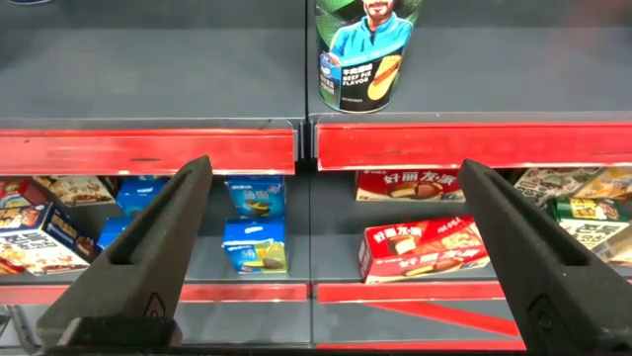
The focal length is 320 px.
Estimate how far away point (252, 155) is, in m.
0.286
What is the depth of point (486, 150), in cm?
29.4
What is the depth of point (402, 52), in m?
0.252
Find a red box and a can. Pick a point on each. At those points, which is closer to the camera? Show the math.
Red box: pixel (411, 250), depth: about 54.6 cm
Can: pixel (362, 26), depth: about 22.6 cm
Depths: 22.6 < 54.6
Answer: can
